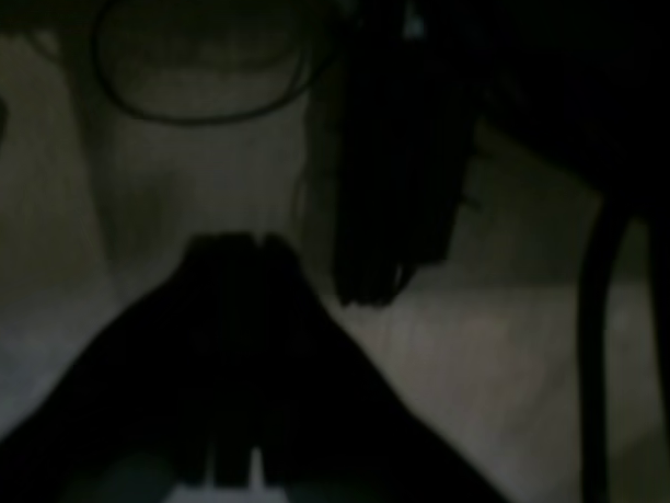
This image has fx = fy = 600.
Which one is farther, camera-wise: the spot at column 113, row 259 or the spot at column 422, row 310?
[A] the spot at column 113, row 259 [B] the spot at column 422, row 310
[B]
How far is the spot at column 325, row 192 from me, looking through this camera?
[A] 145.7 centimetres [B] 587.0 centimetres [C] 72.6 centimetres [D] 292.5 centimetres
[C]
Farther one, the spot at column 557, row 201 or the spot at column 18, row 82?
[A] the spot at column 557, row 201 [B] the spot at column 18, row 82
[A]
